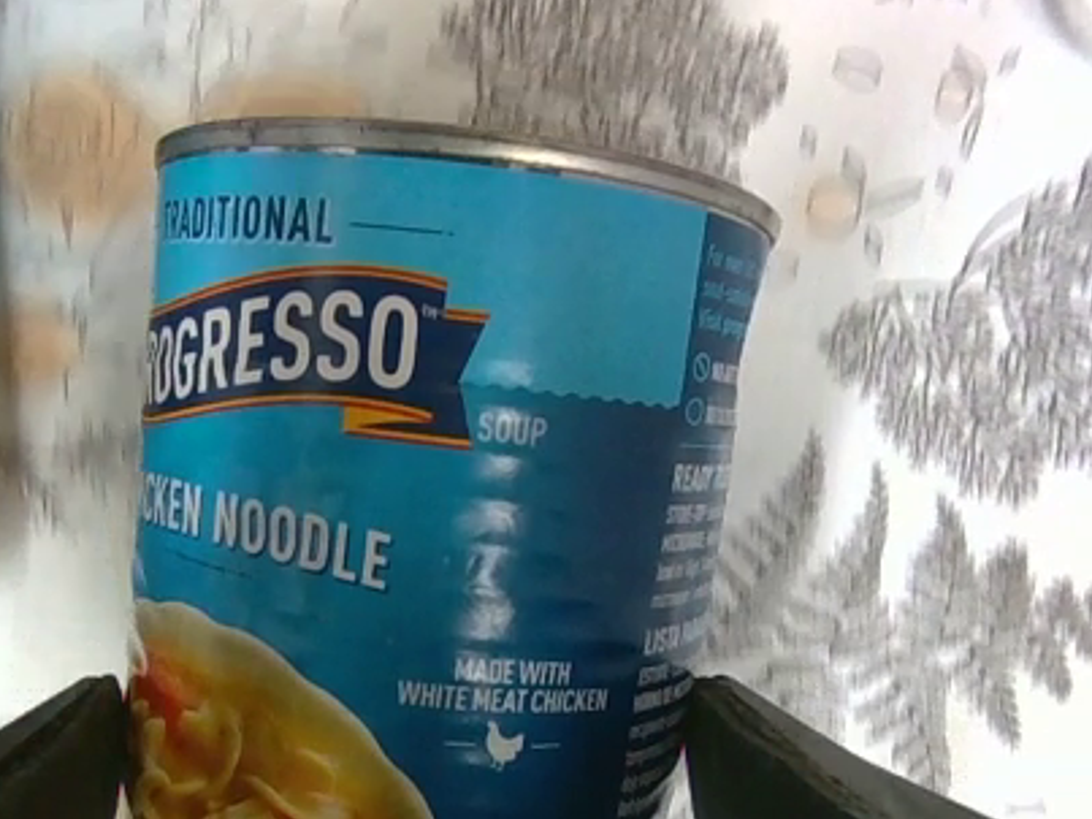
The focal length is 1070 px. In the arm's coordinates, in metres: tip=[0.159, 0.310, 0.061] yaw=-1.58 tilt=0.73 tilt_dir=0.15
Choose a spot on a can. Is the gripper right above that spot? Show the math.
Can: at (443, 348)
Going straight down, the gripper lands at: (408, 703)
Offset right in the picture: about 0.009 m
Offset up in the picture: about 0.047 m
Picture right, in the arm's axes = (cos(yaw), sin(yaw)) = (cos(-1.58), sin(-1.58)) = (-0.009, -1.000)
Picture up, in the arm's axes = (-sin(yaw), cos(yaw)) = (1.000, -0.009)
Move = offset right * picture right + offset up * picture up = 0.009 * (-0.009, -1.000) + 0.047 * (1.000, -0.009) = (0.047, -0.009) m
New position = tip + move = (0.159, 0.310) + (0.047, -0.009) = (0.206, 0.301) m
Distance to move = sqrt(0.047^2 + (-0.009)^2) = 0.048 m
Lined up (within 0.02 m)? 0.048 >= 0.02, so no
